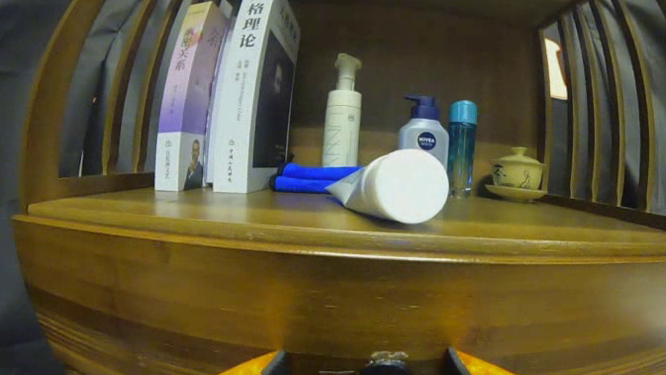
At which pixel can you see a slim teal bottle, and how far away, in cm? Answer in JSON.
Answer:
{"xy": [461, 143], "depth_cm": 38.0}

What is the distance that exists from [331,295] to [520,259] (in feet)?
0.276

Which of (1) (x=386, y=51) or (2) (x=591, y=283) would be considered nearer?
(2) (x=591, y=283)

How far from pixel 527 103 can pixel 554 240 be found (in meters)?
0.450

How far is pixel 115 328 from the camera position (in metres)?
0.142

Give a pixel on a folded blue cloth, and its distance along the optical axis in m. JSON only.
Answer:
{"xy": [313, 174], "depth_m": 0.325}

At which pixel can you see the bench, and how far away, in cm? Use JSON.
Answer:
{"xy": [324, 223], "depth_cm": 14.9}

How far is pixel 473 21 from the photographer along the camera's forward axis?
0.470 m

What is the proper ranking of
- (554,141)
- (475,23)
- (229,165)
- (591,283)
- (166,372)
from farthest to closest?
(475,23) > (554,141) > (229,165) > (166,372) > (591,283)

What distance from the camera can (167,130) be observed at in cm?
28.5

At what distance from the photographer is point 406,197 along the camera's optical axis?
14.2 centimetres

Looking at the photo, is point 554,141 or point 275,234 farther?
point 554,141

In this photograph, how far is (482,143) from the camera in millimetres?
471

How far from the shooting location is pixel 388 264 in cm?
12.4

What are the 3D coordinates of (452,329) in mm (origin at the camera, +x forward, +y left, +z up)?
(123, -52, -72)

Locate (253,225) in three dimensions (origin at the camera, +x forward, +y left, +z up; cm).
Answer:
(13.7, 3.5, -1.8)

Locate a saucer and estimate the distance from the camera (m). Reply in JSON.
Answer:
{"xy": [518, 194], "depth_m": 0.372}

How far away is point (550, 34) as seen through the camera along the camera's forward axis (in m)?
0.411

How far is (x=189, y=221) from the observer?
14.0 cm

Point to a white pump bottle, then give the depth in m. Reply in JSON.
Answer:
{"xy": [341, 115], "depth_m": 0.380}

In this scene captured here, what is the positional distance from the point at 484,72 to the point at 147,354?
0.586 meters

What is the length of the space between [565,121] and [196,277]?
0.518m

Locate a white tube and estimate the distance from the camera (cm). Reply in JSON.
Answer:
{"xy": [395, 187], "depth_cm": 14.3}
